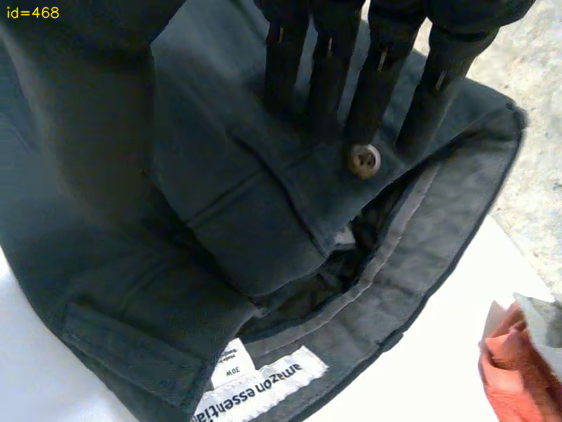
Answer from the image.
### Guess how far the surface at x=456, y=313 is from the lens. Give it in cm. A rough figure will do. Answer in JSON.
{"answer_cm": 32}

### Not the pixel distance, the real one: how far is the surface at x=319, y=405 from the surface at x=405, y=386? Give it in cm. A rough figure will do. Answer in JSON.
{"answer_cm": 8}

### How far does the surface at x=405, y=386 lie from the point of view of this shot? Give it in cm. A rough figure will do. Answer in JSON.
{"answer_cm": 23}

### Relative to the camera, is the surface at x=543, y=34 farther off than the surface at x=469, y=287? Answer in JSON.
{"answer": true}

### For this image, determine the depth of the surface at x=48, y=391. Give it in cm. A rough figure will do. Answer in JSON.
{"answer_cm": 12}

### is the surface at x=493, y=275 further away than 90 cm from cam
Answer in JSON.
{"answer": false}

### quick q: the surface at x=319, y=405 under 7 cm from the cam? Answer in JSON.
{"answer": false}

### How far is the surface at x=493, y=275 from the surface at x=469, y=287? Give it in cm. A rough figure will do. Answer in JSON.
{"answer_cm": 10}

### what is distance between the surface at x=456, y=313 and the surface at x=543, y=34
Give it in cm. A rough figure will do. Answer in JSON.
{"answer_cm": 46}

